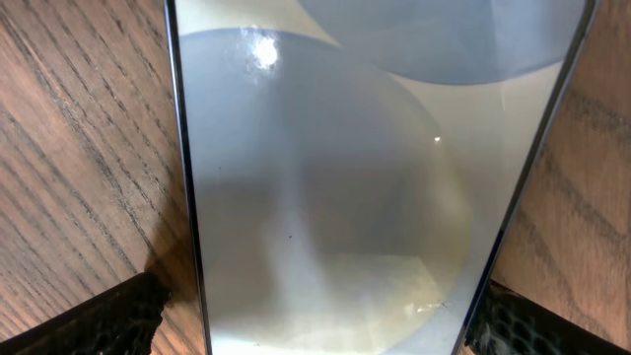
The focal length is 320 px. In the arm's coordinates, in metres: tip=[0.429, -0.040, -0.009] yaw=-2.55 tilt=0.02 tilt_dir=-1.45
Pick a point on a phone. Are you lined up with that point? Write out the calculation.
Phone: at (367, 106)
Spot straight below the gripper: (313, 290)
Gap right in the image ≈ 0.012 m
Gap up in the image ≈ 0.055 m
Image right, in the arm's axes = (cos(yaw), sin(yaw)) = (cos(-2.55), sin(-2.55)) = (-0.830, -0.558)
Image up, in the arm's axes = (-sin(yaw), cos(yaw)) = (0.558, -0.830)
Move = gap right × image right + gap up × image up = 0.012 × (-0.830, -0.558) + 0.055 × (0.558, -0.830) = (0.021, -0.052) m
Goal = tip + move = (0.429, -0.040) + (0.021, -0.052) = (0.450, -0.092) m
Length of the move = √(0.021² + (-0.052)²) = 0.056 m
Lined up (within 0.02 m)? 0.056 ≥ 0.02, so no
